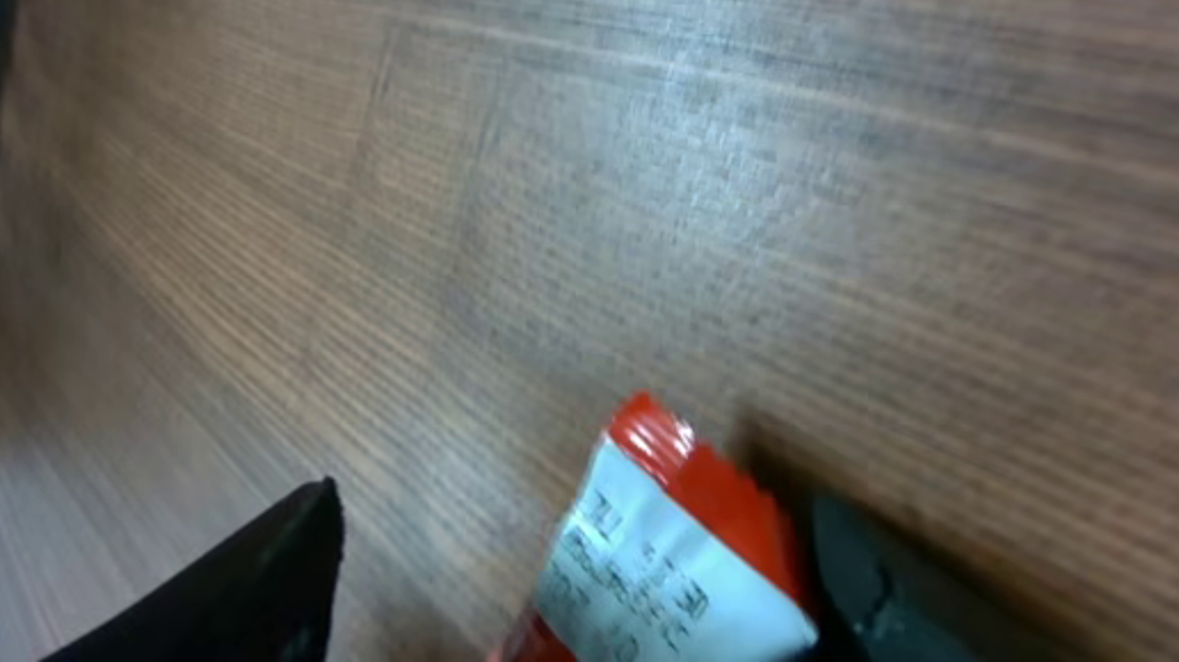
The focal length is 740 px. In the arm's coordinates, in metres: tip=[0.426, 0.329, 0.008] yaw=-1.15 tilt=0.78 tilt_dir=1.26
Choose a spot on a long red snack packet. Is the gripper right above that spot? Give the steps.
Long red snack packet: pixel (670, 578)
Going straight down, the gripper lands at: (569, 520)
Gap right in the picture: about 0.015 m
Gap up in the picture: about -0.003 m
Picture right, in the arm's axes = (cos(yaw), sin(yaw)) = (cos(-1.15), sin(-1.15)) = (0.408, -0.913)
Picture up, in the arm's axes = (-sin(yaw), cos(yaw)) = (0.913, 0.408)
Move = gap right * picture right + gap up * picture up = 0.015 * (0.408, -0.913) + (-0.003) * (0.913, 0.408) = (0.003, -0.015) m
New position = tip + move = (0.426, 0.329) + (0.003, -0.015) = (0.429, 0.314) m
Distance to move = sqrt(0.003^2 + (-0.015)^2) = 0.015 m
Lined up (within 0.02 m)? 0.015 < 0.02, so yes
